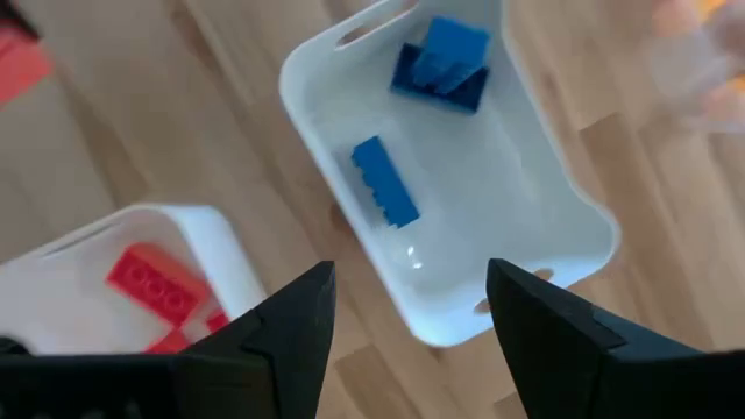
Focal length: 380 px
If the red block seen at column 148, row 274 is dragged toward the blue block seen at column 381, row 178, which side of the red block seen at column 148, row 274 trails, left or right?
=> left
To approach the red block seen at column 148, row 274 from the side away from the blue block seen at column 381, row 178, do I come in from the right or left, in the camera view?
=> left
